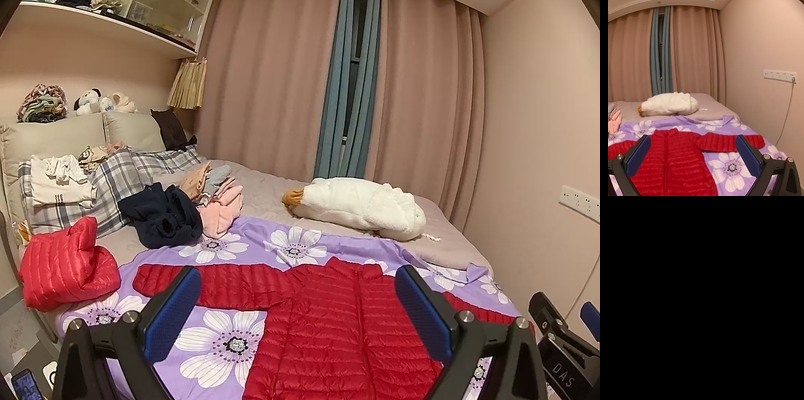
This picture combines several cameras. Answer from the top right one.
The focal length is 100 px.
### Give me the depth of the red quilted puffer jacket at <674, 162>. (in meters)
0.381 meters.

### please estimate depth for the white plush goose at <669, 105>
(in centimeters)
84.2 centimeters.

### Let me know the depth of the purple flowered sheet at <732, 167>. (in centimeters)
35.7 centimeters.

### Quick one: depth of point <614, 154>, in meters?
0.336 meters.

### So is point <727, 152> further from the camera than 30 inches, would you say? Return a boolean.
False

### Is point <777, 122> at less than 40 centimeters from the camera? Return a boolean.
False

